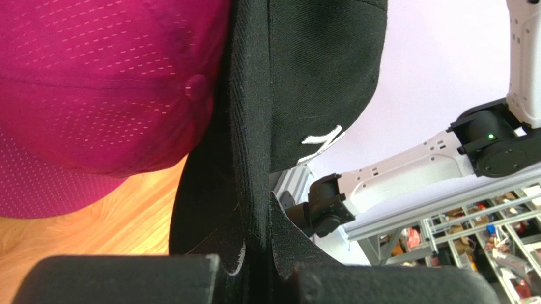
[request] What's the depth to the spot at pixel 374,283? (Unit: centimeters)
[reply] Approximately 3.2 centimeters
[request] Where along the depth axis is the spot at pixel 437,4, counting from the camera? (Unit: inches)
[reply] Approximately 27.2 inches
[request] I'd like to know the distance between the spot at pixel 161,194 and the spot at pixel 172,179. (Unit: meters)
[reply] Approximately 0.035 meters
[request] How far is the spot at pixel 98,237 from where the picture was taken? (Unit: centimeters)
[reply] Approximately 31.2 centimeters
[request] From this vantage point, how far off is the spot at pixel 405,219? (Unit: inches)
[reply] Approximately 32.9 inches
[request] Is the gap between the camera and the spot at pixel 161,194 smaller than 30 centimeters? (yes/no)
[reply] No
